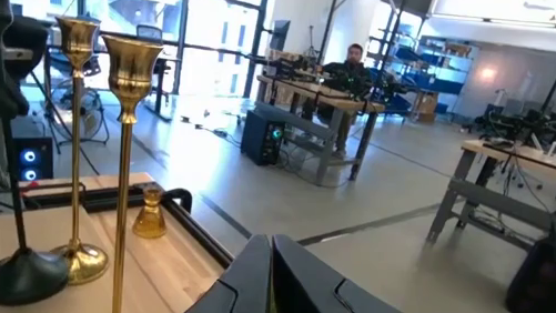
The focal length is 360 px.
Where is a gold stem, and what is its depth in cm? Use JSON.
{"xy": [123, 194], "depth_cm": 22.8}
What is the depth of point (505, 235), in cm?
255.9
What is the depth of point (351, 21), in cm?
450.1
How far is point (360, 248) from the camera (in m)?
2.58
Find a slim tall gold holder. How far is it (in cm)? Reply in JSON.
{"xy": [86, 256], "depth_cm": 37.6}
